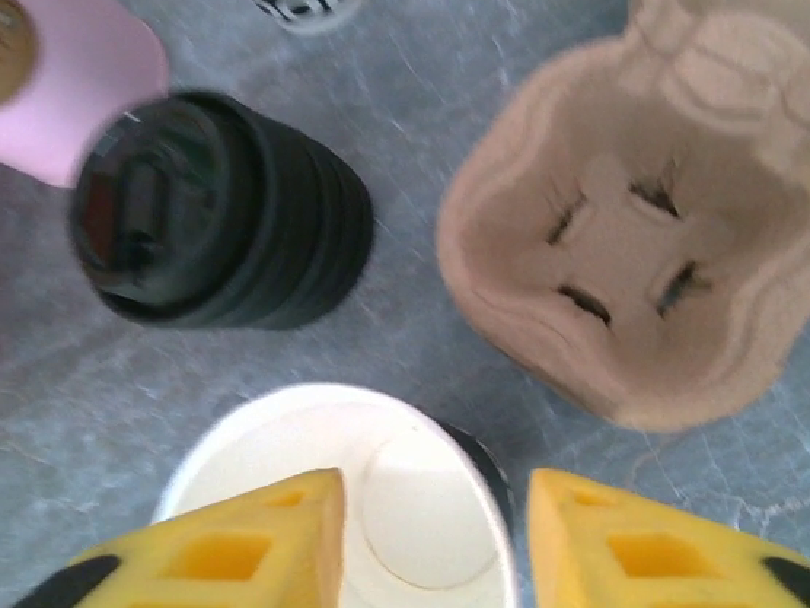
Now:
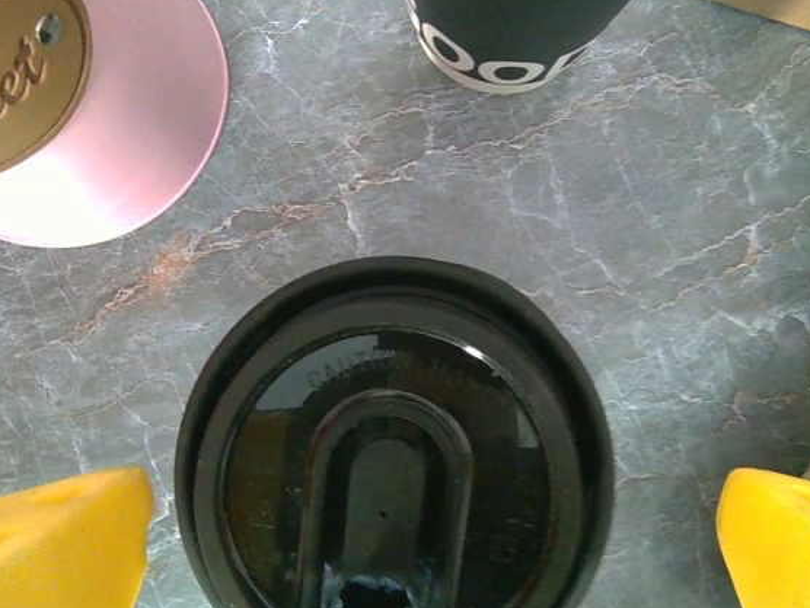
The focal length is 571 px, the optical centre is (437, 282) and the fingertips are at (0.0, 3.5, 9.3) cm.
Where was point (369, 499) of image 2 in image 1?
[135, 192]
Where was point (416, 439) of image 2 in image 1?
[152, 161]
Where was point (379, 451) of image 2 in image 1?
[137, 169]
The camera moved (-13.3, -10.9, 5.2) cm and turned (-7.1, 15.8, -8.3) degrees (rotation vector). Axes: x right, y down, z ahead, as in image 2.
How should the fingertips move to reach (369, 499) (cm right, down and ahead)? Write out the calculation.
Same point in image 1: (135, 192)
Lens distortion: small
Without the rotation = (135, 192) rotated by (7.1, -15.8, 8.3) degrees = (-97, 20)
Disparity in y = 20 - 499 = -479 px
Pixels from centre = 20 - 282 = -262 px
Depth = (focal length * move down - pixels from centre * move ahead) / disparity = (571 * (-10.9) - (-262) * 5.2) / (-479) = (-6223.9 - (-1362.4)) / (-479) = -4861.5 / (-479) = 10.1 cm
Right of the camera = (x - centre x) * depth / focal length = (369 - 437) * 10.1 / 571 = -1.2 cm
Down from the camera = (y - centre y) * depth / focal length = (499 - 282) * 10.1 / 571 = 3.8 cm
Offset = (right, down, depth) - fingertips = (-1.2, 3.8, 10.1) - (0.0, 3.5, 9.3) = (-1.2, 0.3, 0.8) cm
Between the fingers? maybe
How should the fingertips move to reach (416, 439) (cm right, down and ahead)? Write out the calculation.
Same point in image 1: (152, 161)
Lens distortion: small
Without the rotation = (152, 161) rotated by (7.1, -15.8, 8.3) degrees = (-69, -14)
Disparity in x = -69 - 416 = -485 px
Pixels from centre = -69 - 437 = -506 px
Depth = (focal length * move right - pixels from centre * move ahead) / disparity = (571 * (-13.3) - (-506) * 5.2) / (-485) = (-7594.3 - (-2631.2)) / (-485) = -4963.1 / (-485) = 10.2 cm
Right of the camera = (x - centre x) * depth / focal length = (416 - 437) * 10.2 / 571 = -0.4 cm
Down from the camera = (y - centre y) * depth / focal length = (439 - 282) * 10.2 / 571 = 2.8 cm
Offset = (right, down, depth) - fingertips = (-0.4, 2.8, 10.2) - (0.0, 3.5, 9.3) = (-0.4, -0.7, 0.9) cm
Between the fingers? maybe
